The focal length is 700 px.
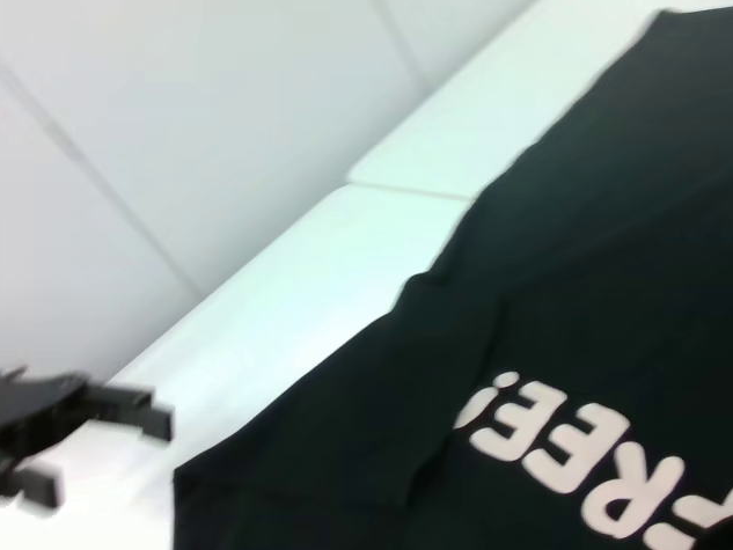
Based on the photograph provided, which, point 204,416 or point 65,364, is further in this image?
point 65,364

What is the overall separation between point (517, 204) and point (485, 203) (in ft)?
0.117

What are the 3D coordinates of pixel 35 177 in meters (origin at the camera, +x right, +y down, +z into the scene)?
(-0.328, -0.096, 0.705)

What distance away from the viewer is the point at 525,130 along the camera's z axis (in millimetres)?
672

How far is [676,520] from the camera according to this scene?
30.9 cm

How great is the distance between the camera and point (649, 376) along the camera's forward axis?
37.4 centimetres

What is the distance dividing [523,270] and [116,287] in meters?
0.470

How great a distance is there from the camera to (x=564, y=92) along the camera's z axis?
0.691 meters

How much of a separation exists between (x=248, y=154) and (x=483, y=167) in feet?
0.932

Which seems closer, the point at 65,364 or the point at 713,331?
the point at 713,331

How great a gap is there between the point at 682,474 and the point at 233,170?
595 mm

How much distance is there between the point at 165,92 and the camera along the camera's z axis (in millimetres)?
739

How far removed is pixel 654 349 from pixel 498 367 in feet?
0.305

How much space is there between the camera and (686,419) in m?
0.343

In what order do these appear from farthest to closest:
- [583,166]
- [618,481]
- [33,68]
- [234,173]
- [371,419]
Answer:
[234,173] > [33,68] > [583,166] > [371,419] > [618,481]

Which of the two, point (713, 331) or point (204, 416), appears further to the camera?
point (204, 416)

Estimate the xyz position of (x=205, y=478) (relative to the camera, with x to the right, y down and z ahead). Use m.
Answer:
(-0.112, 0.142, 0.492)

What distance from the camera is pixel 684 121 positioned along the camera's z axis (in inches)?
21.33

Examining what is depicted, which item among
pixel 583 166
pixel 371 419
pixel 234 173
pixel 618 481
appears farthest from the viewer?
pixel 234 173

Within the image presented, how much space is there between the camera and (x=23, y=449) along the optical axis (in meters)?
0.394

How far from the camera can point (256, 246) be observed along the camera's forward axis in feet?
2.728

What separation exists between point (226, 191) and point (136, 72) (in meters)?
0.155

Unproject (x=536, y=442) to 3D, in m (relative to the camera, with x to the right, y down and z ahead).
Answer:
(0.092, 0.091, 0.379)
